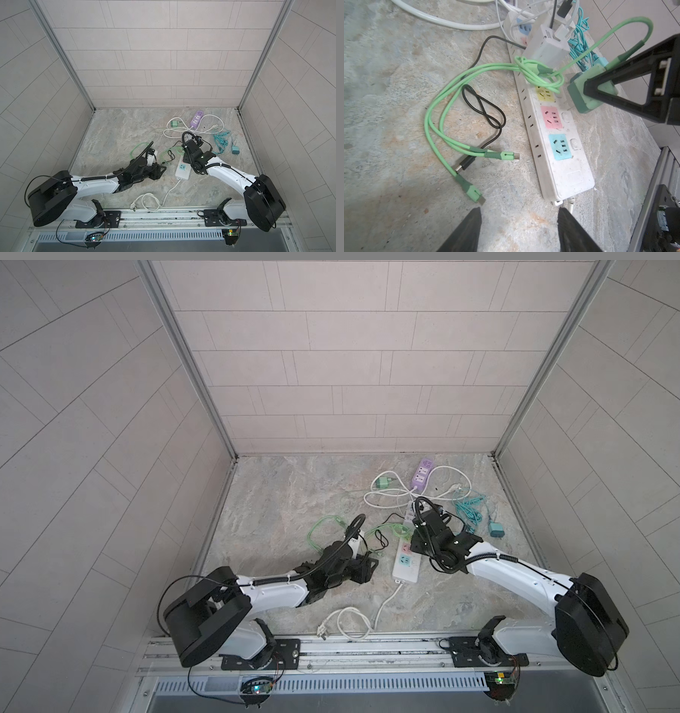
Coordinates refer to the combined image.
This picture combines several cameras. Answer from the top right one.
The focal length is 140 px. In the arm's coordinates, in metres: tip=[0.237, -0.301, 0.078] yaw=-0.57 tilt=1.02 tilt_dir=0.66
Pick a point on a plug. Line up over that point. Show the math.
Plug: at (579, 98)
Going straight down, the gripper lands at: (486, 214)
Error right in the image ~ 0.088 m
Error up in the image ~ 0.123 m
Image right, in the arm's axes = (cos(yaw), sin(yaw)) = (cos(-0.57), sin(-0.57)) = (0.842, -0.540)
Image up, in the arm's axes = (-sin(yaw), cos(yaw)) = (0.540, 0.842)
Move = error right * image right + error up * image up = 0.088 * (0.842, -0.540) + 0.123 * (0.540, 0.842) = (0.141, 0.056) m
Target = tip + move = (0.237, -0.301) + (0.141, 0.056) = (0.378, -0.245) m
Distance to move = sqrt(0.141**2 + 0.056**2) = 0.152 m
Lined up to begin with (within 0.02 m)? 0.152 >= 0.02, so no
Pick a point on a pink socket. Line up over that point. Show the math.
Pink socket: at (551, 116)
Going straight down, the gripper lands at: (486, 214)
Error right in the image ~ 0.078 m
Error up in the image ~ 0.118 m
Image right, in the arm's axes = (cos(yaw), sin(yaw)) = (cos(-0.57), sin(-0.57)) = (0.842, -0.540)
Image up, in the arm's axes = (-sin(yaw), cos(yaw)) = (0.540, 0.842)
Move = error right * image right + error up * image up = 0.078 * (0.842, -0.540) + 0.118 * (0.540, 0.842) = (0.129, 0.057) m
Target = tip + move = (0.237, -0.301) + (0.129, 0.057) = (0.366, -0.244) m
Distance to move = sqrt(0.129**2 + 0.057**2) = 0.141 m
Lined up to begin with (within 0.02 m)? 0.141 >= 0.02, so no
